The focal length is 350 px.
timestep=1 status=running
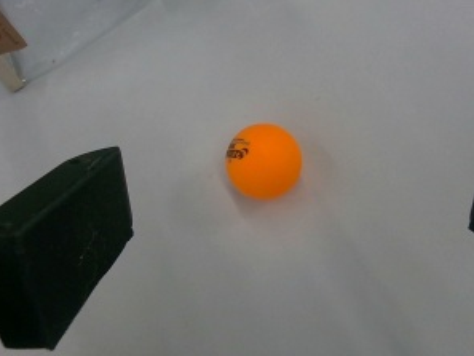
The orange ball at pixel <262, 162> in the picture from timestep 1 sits 167 millimeters from the camera.
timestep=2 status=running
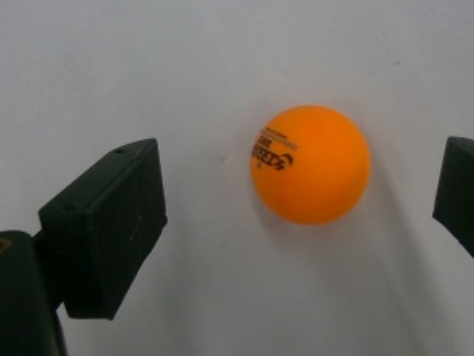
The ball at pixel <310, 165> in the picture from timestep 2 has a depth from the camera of 101 millimeters.
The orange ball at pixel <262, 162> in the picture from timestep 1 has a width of 38 millimeters.
